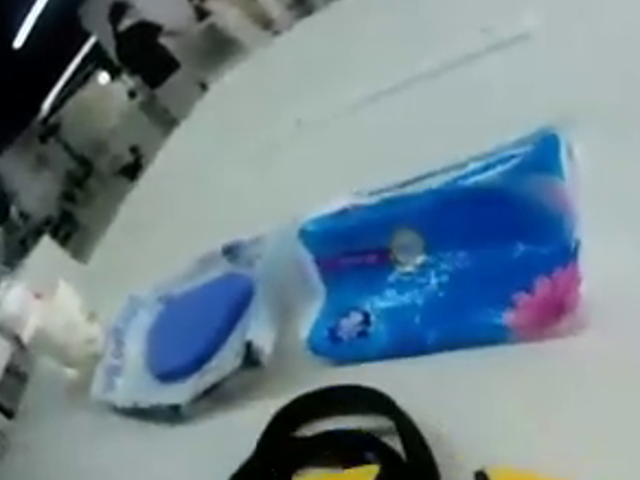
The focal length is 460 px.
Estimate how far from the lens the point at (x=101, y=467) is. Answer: Approximately 28.5 cm.
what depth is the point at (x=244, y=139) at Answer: Approximately 55.2 cm.
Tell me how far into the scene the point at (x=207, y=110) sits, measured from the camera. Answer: Approximately 87.3 cm.
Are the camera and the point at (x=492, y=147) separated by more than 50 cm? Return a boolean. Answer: False
